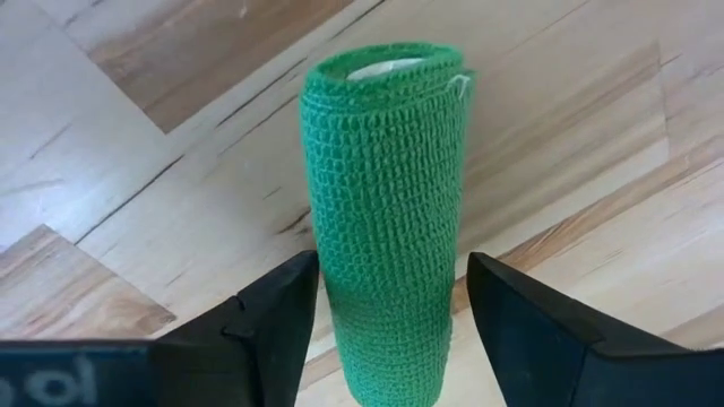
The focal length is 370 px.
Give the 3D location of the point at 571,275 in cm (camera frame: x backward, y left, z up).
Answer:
(-13.2, -7.5, -2.5)

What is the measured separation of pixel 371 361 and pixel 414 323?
1.8 cm

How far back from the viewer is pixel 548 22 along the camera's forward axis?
0.086m

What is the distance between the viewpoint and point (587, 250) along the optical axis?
0.127m

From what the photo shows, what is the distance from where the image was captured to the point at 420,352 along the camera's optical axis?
0.103m

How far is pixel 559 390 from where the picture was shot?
65 millimetres

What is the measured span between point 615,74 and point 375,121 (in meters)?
0.071

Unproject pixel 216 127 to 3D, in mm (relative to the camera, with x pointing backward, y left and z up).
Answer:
(-85, 35, 19)

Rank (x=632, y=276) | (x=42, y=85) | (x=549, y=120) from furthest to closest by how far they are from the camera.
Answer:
(x=632, y=276)
(x=549, y=120)
(x=42, y=85)

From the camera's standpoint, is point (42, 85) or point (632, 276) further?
point (632, 276)

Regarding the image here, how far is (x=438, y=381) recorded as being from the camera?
0.375 feet

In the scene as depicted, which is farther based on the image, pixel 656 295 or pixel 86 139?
pixel 656 295

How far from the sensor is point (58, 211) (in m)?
0.089

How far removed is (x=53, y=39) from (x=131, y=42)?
1.4cm

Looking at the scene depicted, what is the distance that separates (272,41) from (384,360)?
3.38 inches

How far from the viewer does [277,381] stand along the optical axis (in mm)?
72

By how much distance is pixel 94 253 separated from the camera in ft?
0.318

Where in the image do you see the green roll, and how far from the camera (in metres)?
(385, 271), 0.088 metres
